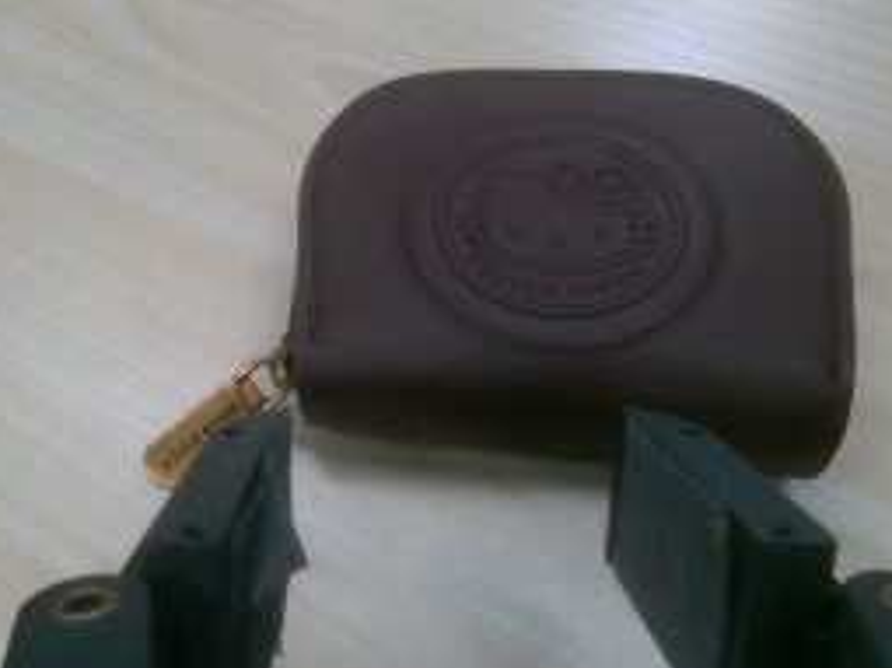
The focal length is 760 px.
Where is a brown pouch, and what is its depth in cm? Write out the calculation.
Position in the image: (571, 229)
Opposite edges: (301, 235), (848, 286)
Size in the image = sqrt((848 - 301)^2 + (286 - 235)^2) = 549 px
True size ≈ 10.2 cm
Distance = focal length * true size / size in the image = 760 * 10.2 / 549 = 14.1 cm
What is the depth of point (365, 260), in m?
0.144
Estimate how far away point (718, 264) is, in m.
0.140
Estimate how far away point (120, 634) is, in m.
0.062
